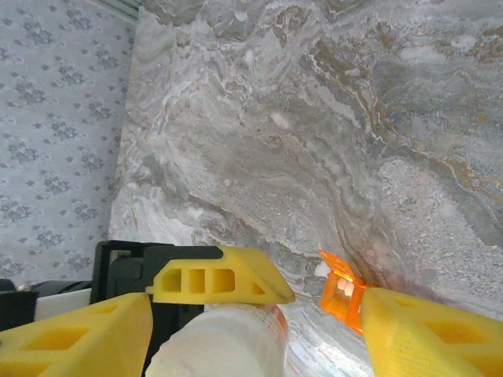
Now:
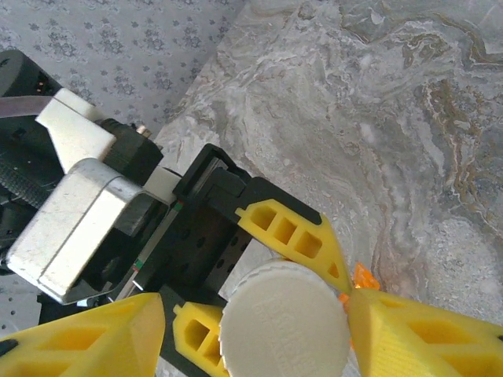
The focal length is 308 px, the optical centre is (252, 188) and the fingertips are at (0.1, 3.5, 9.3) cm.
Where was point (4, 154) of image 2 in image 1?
out of view
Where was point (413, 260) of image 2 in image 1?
[372, 219]
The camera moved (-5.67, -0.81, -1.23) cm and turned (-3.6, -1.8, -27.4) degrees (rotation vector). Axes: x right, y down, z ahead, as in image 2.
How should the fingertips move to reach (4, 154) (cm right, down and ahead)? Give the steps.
Same point in image 1: out of view, so can't triangulate
Depth ≈ 14.2 cm
Right of the camera ≈ -11.6 cm
Down from the camera ≈ -1.6 cm
From the fingertips = (right, down, depth) − fingertips = (-11.6, -1.6, 14.2) − (0.1, 3.5, 9.3) = (-11.7, -5.1, 4.9) cm
If I closed now, would that point be between the fingertips? no
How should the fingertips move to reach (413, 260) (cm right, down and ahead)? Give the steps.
Same point in image 1: (372, 219)
Lens distortion: small
Corrected for the turn = (372, 219) rotated by (3.6, 1.8, 27.4) degrees = (358, 255)
Parallax in x = 358 − 413 = -55 px
Pixels from centre = 358 − 252 = 106 px
Depth = (focal length × move right − pixels from centre × move ahead) / parallax = (308 × (-5.67) − 106 × (-1.23)) / (-55) = (-1746.36 − (-130.38)) / (-55) = -1615.98 / (-55) = 29.4 cm
Right of the camera = (x − centre x) × depth / focal length = (413 − 252) × 29.4 / 308 = 15.4 cm
Down from the camera = (y − centre y) × depth / focal length = (260 − 188) × 29.4 / 308 = 6.9 cm
From the fingertips = (right, down, depth) − fingertips = (15.4, 6.9, 29.4) − (0.1, 3.5, 9.3) = (15.3, 3.4, 20.1) cm
If I closed now, would that point be between the fingertips? no
